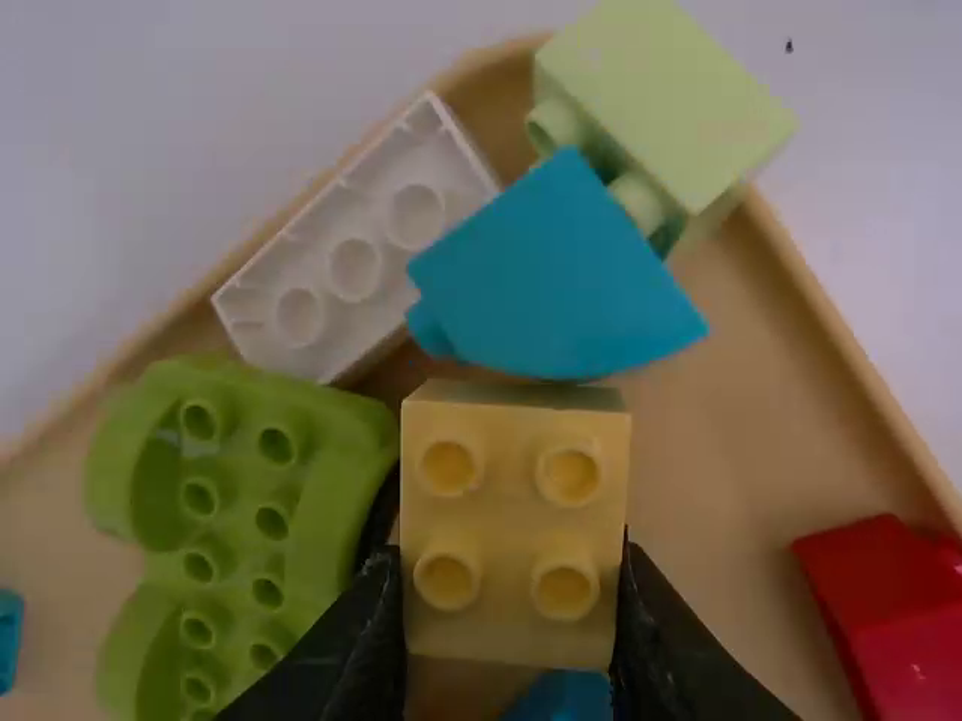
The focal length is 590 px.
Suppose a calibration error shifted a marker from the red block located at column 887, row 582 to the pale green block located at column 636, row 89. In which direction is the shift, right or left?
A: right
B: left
B
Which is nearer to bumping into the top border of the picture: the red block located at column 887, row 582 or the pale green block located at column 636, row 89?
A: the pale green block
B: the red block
A
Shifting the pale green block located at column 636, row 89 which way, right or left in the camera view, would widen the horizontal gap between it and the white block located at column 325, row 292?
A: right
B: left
A
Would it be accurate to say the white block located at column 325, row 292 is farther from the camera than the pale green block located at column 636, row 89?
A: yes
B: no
A
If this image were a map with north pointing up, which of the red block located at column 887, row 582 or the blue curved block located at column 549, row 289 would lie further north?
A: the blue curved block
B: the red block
A
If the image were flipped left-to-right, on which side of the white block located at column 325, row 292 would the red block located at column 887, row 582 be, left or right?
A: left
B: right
A
